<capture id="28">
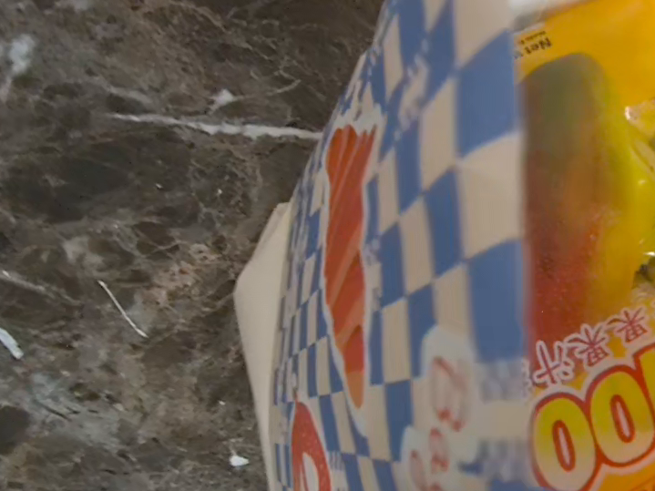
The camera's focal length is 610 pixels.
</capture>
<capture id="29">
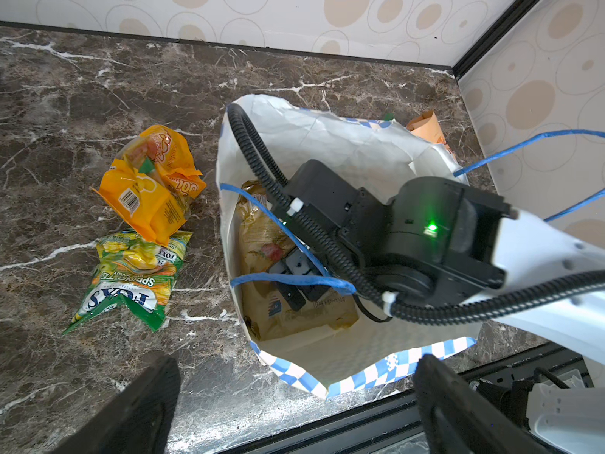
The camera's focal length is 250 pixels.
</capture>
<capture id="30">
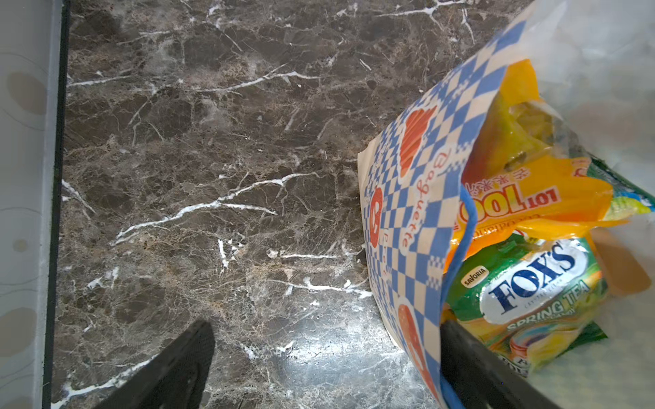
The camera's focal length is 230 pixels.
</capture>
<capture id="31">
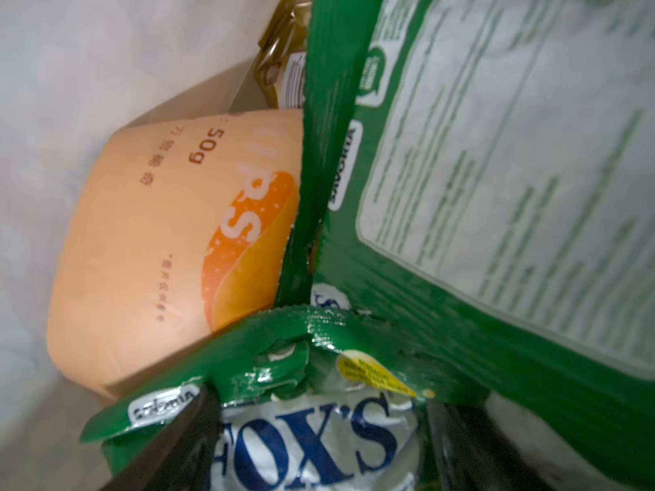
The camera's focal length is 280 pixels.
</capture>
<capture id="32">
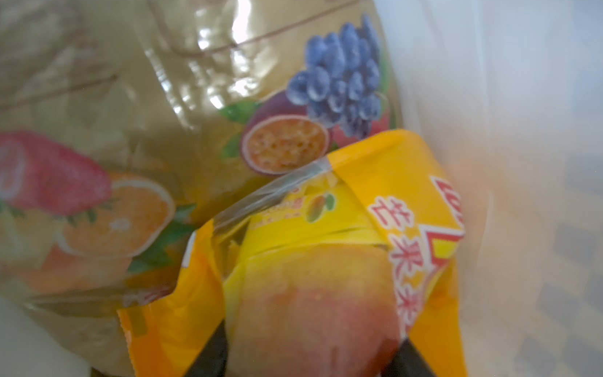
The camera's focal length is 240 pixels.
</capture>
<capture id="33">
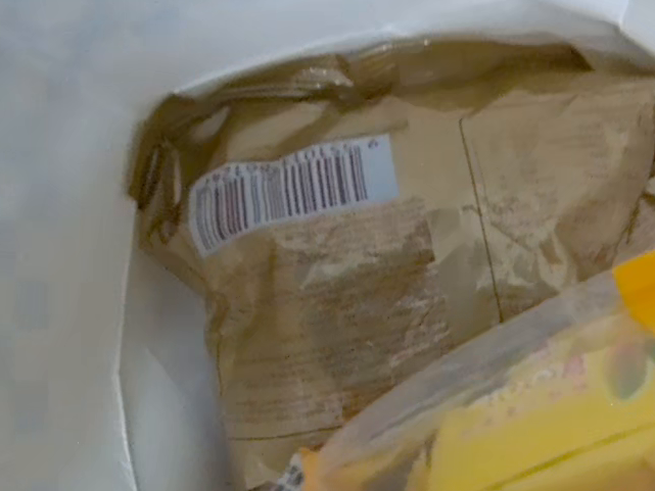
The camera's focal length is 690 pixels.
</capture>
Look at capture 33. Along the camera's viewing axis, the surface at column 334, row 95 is 22.9 cm out.
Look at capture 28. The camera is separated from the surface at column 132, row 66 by 30.9 cm.
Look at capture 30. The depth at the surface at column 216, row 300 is 32.5 cm.
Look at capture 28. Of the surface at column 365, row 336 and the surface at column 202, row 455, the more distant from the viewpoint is the surface at column 202, row 455.
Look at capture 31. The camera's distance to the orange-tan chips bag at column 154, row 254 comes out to 8.3 cm.
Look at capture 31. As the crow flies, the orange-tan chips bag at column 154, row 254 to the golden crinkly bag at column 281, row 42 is 10.2 cm.
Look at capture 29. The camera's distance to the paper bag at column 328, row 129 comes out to 27.7 cm.
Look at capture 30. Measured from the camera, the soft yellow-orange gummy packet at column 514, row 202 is 18.5 cm away.
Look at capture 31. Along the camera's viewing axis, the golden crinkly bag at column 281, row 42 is 12.3 cm out.
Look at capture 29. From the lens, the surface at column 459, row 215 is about 16.9 cm away.
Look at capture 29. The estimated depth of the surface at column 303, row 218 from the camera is 20.2 cm.
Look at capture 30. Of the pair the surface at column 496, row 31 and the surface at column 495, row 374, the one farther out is the surface at column 496, row 31.
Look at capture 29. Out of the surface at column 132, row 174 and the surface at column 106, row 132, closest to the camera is the surface at column 132, row 174.
